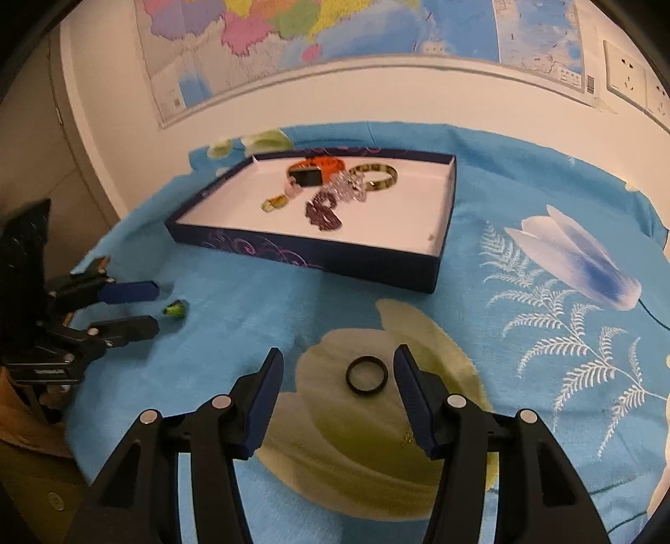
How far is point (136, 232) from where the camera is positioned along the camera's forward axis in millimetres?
325

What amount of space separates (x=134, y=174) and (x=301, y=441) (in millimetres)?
1126

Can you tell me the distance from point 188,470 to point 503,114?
0.49m

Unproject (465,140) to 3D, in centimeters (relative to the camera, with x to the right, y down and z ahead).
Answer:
(17.7, -20.5, 27.7)

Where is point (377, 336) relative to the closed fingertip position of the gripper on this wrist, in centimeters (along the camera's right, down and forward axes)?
(2.2, -1.0, 1.6)

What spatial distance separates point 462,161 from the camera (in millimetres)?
294

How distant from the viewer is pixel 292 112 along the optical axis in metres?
0.37

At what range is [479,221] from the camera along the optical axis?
0.20m

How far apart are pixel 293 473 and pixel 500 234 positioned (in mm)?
227

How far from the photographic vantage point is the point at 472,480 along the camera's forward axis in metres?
0.04

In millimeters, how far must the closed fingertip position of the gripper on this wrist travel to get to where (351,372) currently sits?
11

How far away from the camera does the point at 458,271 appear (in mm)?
167

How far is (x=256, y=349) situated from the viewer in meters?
0.15

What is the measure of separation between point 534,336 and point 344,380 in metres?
0.12

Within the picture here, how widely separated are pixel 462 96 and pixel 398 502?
421mm

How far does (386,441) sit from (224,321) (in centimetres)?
13.5

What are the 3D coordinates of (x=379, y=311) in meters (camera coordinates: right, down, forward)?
(0.026, 0.013, 0.157)

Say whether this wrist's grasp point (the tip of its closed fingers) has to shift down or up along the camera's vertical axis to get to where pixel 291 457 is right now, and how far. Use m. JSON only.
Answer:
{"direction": "down", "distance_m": 0.046}

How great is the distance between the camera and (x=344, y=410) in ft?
0.39

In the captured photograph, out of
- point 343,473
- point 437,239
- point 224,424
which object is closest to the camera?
point 224,424

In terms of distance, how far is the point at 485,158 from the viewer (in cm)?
27.5

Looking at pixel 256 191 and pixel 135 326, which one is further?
pixel 256 191

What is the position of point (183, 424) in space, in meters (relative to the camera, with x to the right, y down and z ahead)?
(-0.053, 0.046, 0.068)

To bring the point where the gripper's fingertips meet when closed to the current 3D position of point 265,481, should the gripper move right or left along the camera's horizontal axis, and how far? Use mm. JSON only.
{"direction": "left", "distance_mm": 36}

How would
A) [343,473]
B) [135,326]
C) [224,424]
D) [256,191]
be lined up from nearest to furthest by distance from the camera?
[224,424] → [343,473] → [135,326] → [256,191]

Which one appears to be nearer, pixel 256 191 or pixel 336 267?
pixel 336 267

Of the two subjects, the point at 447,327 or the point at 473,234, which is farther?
the point at 473,234
